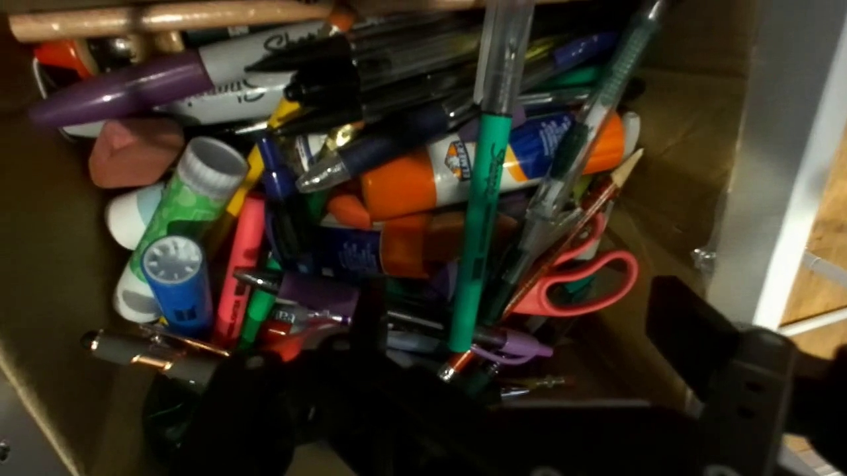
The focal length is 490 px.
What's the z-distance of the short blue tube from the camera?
I'd say 156 millimeters.
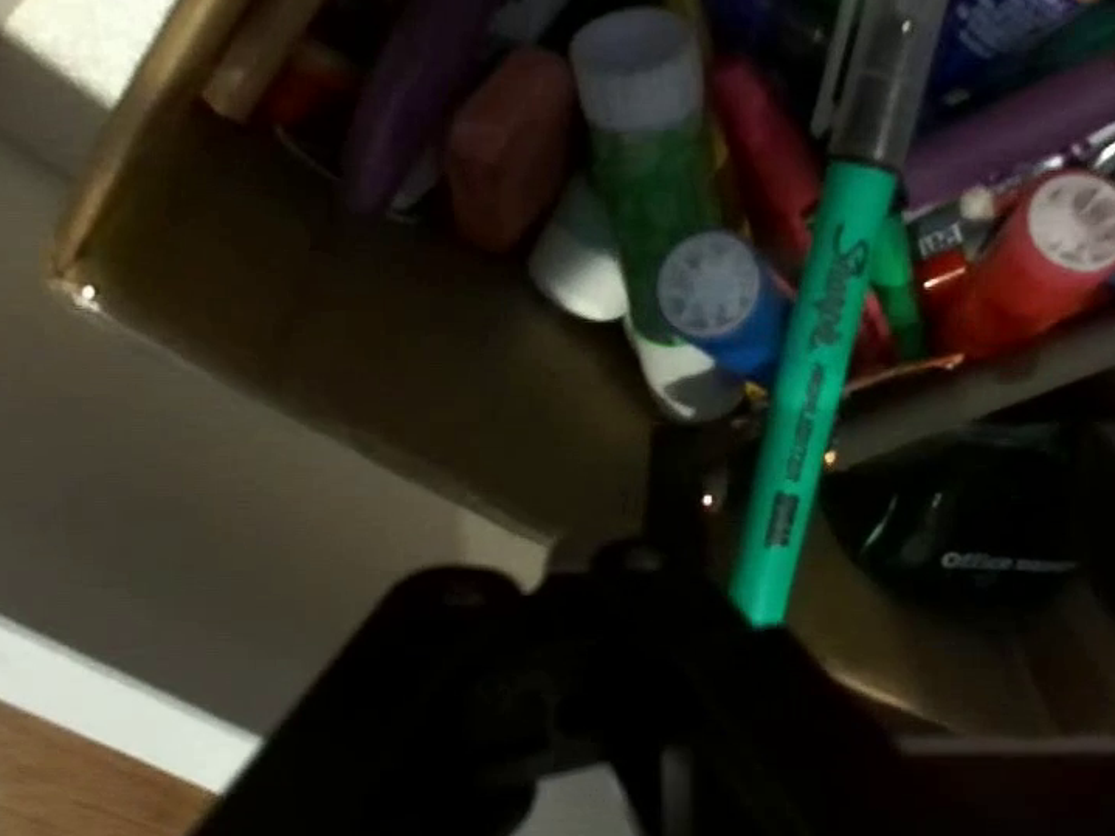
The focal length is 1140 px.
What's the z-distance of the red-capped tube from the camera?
I'd say 185 millimeters.
